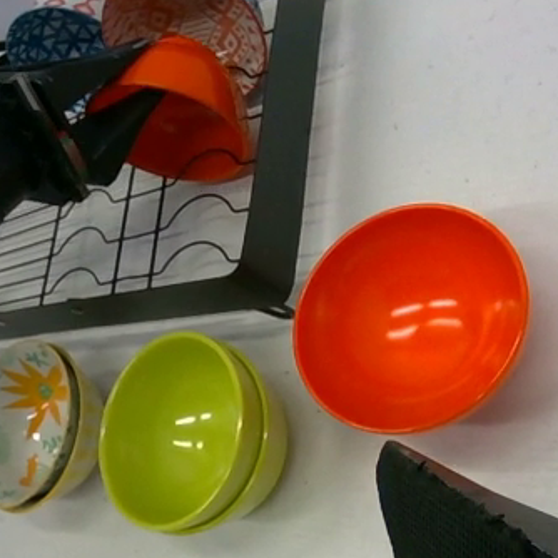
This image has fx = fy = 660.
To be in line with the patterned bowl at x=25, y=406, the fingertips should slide 12.7 cm left.
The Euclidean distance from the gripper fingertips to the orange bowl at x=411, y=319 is 21.6 cm.
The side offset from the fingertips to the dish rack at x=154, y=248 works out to 2.4 cm left.
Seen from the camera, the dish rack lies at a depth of 48.5 cm.
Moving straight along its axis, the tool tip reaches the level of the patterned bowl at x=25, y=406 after 22.1 cm.
